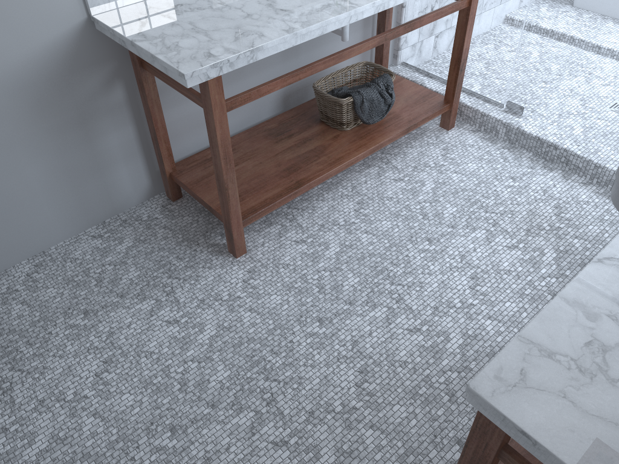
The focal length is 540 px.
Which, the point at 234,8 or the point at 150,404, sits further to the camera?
the point at 234,8

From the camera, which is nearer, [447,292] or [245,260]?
[447,292]

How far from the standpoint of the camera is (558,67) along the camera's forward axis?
4.51 metres

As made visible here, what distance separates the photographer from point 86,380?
1.83 m

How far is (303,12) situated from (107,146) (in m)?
0.99

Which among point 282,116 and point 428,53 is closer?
point 282,116

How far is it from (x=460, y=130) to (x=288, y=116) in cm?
95

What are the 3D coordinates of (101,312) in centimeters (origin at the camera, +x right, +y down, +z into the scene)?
(-79, 31, 205)

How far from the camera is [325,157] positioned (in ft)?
8.12

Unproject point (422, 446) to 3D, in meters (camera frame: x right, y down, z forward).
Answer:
(0.34, 0.66, 1.64)

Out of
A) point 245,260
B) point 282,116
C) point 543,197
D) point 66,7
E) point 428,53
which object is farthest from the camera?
point 428,53

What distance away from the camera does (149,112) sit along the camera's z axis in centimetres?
220

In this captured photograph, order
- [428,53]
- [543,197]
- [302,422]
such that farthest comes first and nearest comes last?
[428,53] > [543,197] > [302,422]

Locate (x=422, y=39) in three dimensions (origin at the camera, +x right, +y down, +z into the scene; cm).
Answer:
(113, -192, 534)

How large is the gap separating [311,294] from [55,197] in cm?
113

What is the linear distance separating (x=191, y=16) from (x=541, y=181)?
1.76m

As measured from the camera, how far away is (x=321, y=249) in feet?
7.45

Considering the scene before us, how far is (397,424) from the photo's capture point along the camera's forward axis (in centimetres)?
169

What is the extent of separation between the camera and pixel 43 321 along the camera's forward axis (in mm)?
2021

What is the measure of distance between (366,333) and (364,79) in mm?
1629

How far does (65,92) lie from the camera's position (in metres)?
2.02

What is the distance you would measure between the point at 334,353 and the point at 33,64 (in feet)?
4.83

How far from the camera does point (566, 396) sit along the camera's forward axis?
36.3 inches
